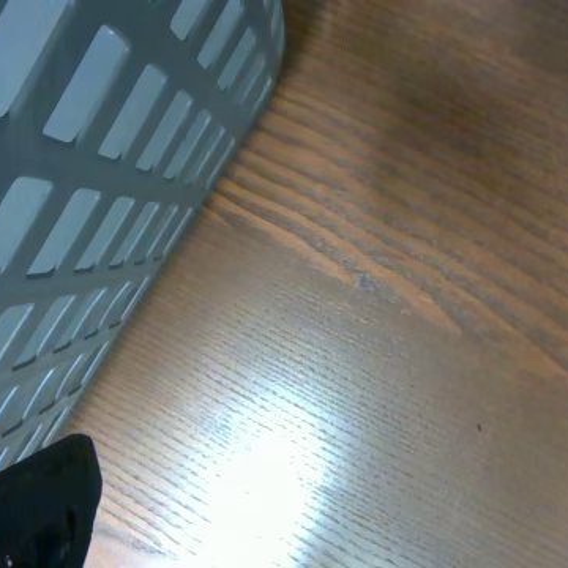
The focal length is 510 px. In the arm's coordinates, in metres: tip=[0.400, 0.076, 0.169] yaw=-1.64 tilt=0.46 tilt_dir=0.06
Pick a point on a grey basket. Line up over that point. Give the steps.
Grey basket: at (44, 119)
Where the gripper would land: (358, 348)
Error right in the picture: about -0.061 m
Error up in the picture: about 0.066 m
Picture right, in the arm's axes = (cos(yaw), sin(yaw)) = (cos(-1.64), sin(-1.64)) = (-0.069, -0.998)
Picture up, in the arm's axes = (-sin(yaw), cos(yaw)) = (0.998, -0.069)
Move = error right * picture right + error up * picture up = -0.061 * (-0.069, -0.998) + 0.066 * (0.998, -0.069) = (0.070, 0.056) m
Goal = tip + move = (0.400, 0.076) + (0.070, 0.056) = (0.470, 0.132) m
Length of the move = sqrt(0.070^2 + 0.056^2) = 0.090 m
Lined up before moving (within 0.02 m)? 0.090 >= 0.02, so no
